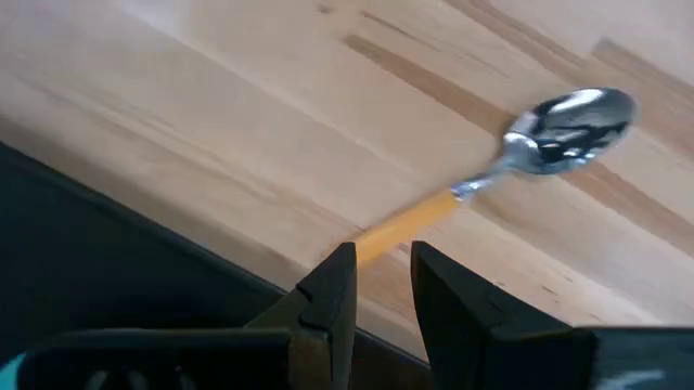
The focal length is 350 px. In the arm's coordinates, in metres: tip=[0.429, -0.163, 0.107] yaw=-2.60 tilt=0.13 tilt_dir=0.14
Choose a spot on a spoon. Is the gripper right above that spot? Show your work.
Spoon: at (562, 133)
Spot straight below the gripper: (393, 172)
Gap right in the picture ≈ 0.090 m
Gap up in the picture ≈ 0.025 m
Picture right, in the arm's axes = (cos(yaw), sin(yaw)) = (cos(-2.60), sin(-2.60)) = (-0.857, -0.516)
Picture up, in the arm's axes = (-sin(yaw), cos(yaw)) = (0.516, -0.857)
Move = gap right × picture right + gap up × picture up = 0.090 × (-0.857, -0.516) + 0.025 × (0.516, -0.857) = (-0.064, -0.068) m
New position = tip + move = (0.429, -0.163) + (-0.064, -0.068) = (0.365, -0.231) m
Distance to move = √((-0.064)² + (-0.068)²) = 0.093 m
Lined up (within 0.02 m)? 0.093 ≥ 0.02, so no
